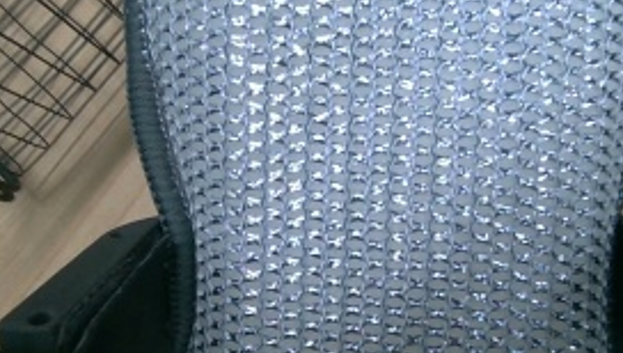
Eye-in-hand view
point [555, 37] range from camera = 7.5 centimeters
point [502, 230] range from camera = 7.6 centimeters
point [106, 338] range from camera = 6.6 centimeters
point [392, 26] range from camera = 7.7 centimeters
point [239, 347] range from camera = 8.0 centimeters
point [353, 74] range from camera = 7.7 centimeters
